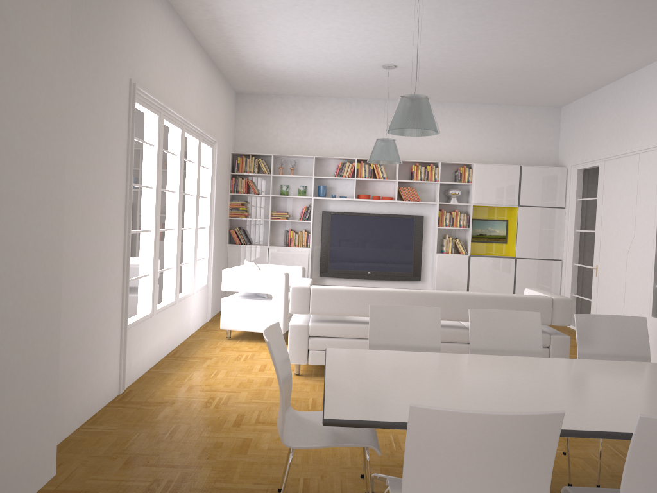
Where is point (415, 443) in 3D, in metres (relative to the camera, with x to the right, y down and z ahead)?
(0.27, 0.65, 1.78)

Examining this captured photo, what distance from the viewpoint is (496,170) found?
29.6 ft

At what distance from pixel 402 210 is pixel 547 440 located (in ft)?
25.2

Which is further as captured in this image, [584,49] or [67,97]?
[584,49]

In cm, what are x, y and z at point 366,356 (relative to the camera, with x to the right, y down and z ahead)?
(21, 68, 319)

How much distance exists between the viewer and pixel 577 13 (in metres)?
5.31

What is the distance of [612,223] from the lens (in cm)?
753

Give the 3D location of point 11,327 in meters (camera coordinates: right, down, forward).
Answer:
(-1.47, 0.43, 2.64)

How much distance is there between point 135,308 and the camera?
5018mm

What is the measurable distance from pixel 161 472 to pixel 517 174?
7384 mm

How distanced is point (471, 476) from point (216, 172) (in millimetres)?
6772

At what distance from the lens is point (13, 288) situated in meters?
2.64

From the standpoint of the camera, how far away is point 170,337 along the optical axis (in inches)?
238

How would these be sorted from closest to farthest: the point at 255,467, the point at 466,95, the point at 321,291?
the point at 255,467, the point at 321,291, the point at 466,95

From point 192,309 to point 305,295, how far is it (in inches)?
87.9

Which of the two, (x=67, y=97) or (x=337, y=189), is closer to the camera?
(x=67, y=97)

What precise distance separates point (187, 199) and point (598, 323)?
4599 millimetres

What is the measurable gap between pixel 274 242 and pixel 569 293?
4.69 m

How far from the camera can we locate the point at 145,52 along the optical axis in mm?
4845

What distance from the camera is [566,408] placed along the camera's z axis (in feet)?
7.92

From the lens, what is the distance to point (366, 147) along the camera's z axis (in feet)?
30.9

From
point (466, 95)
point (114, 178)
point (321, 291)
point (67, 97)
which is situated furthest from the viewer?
point (466, 95)
